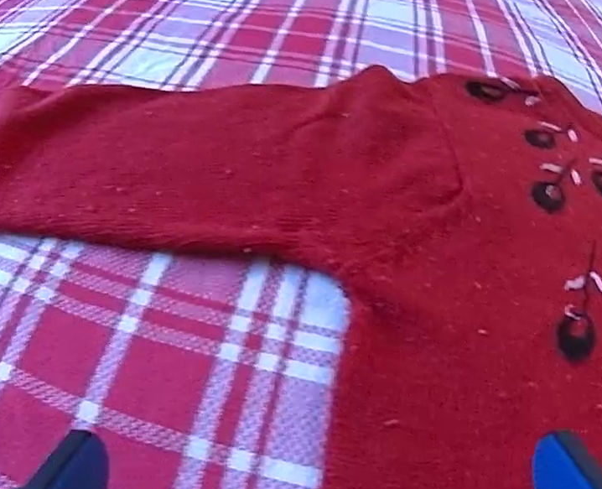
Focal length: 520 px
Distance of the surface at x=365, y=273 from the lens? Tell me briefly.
Approximately 20 centimetres.
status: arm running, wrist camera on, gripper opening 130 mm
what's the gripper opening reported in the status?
The gripper opening is 130 mm.
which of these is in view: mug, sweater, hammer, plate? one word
Sweater
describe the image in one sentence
A red knitted top with dark round decorations lies with one sleeve stretched out on a plaid cloth, with gripper tips at the bottom corners.
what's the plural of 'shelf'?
The plural of 'shelf' is 'shelves'.
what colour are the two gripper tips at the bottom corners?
They're blue, with dark parts.
